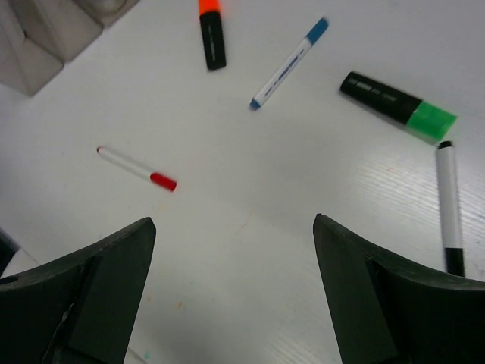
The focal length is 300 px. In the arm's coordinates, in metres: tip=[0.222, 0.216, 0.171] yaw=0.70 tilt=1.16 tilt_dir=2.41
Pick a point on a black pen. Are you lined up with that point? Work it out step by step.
Black pen: at (449, 209)
Going straight down, the gripper lands at: (287, 243)
Error right in the image ≈ 0.138 m
Error up in the image ≈ 0.024 m
Image right, in the arm's axes = (cos(yaw), sin(yaw)) = (cos(0.70), sin(0.70)) = (0.765, 0.644)
Image up, in the arm's axes = (-sin(yaw), cos(yaw)) = (-0.644, 0.765)
Move = error right × image right + error up × image up = 0.138 × (0.765, 0.644) + 0.024 × (-0.644, 0.765) = (0.090, 0.107) m
Goal = tip + move = (0.222, 0.216) + (0.090, 0.107) = (0.312, 0.323) m
Distance to move = √(0.090² + 0.107²) = 0.140 m
Lined up (within 0.02 m)? 0.140 ≥ 0.02, so no
